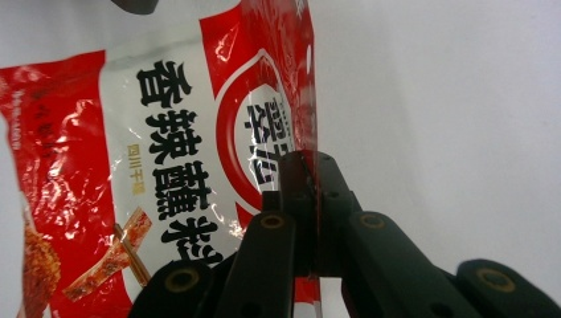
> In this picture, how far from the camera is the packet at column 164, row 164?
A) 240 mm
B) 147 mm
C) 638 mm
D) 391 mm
B
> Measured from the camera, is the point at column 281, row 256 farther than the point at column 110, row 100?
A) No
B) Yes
A
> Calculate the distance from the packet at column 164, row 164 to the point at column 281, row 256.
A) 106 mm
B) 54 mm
A
